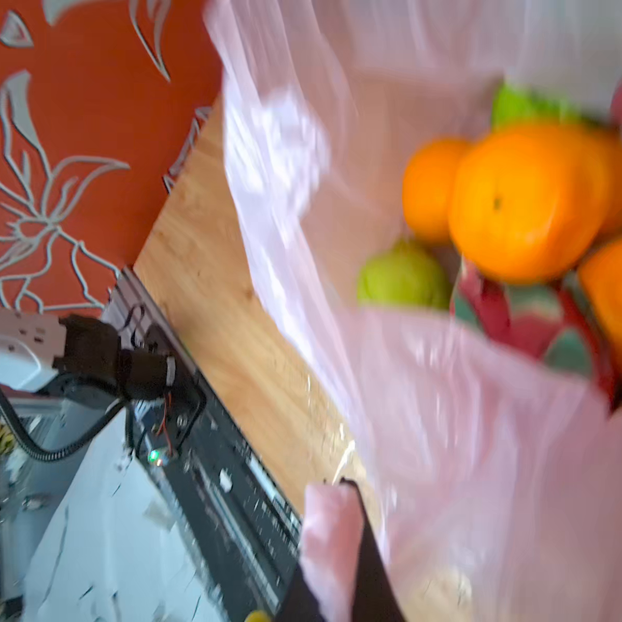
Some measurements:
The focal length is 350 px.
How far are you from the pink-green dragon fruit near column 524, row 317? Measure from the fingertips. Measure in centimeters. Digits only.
13.1
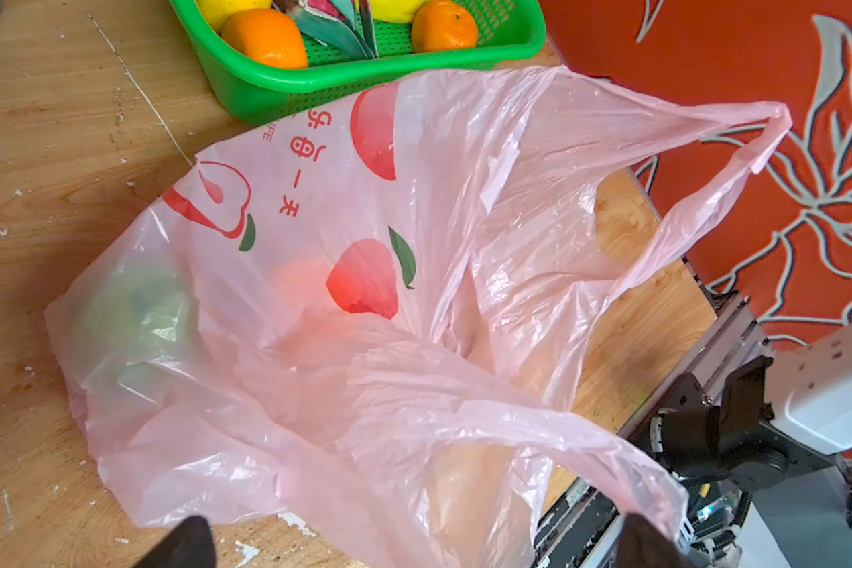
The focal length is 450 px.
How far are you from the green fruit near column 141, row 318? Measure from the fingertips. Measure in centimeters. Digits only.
20.9
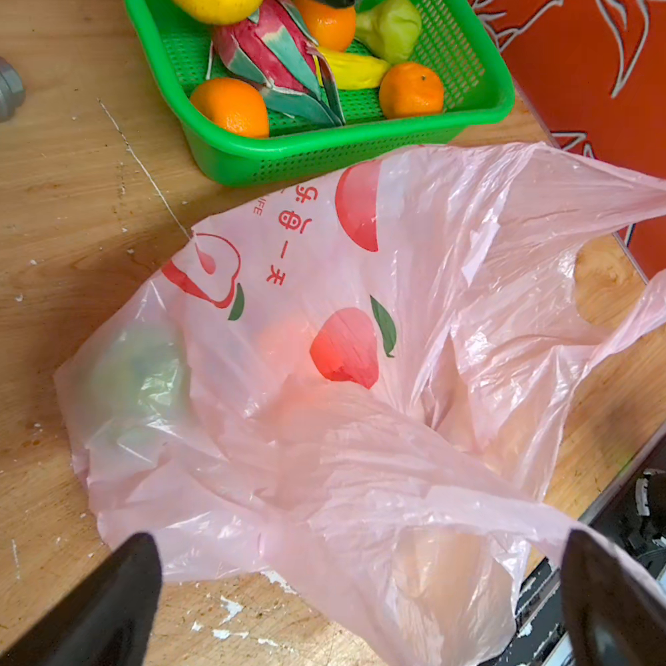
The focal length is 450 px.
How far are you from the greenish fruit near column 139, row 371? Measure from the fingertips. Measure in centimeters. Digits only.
19.7
